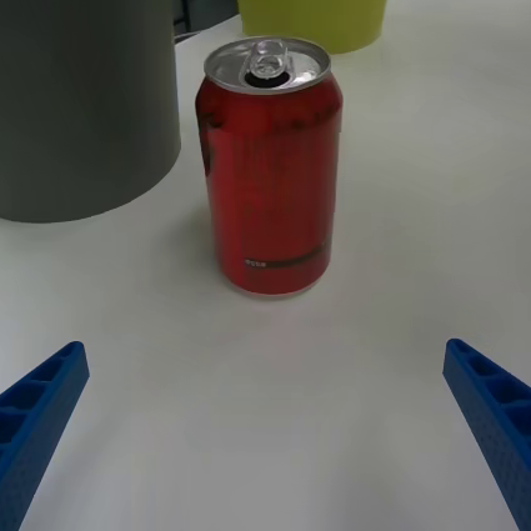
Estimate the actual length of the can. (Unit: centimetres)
12.9 centimeters
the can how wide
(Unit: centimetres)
6.2 centimeters
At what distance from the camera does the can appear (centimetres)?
19.9 centimeters
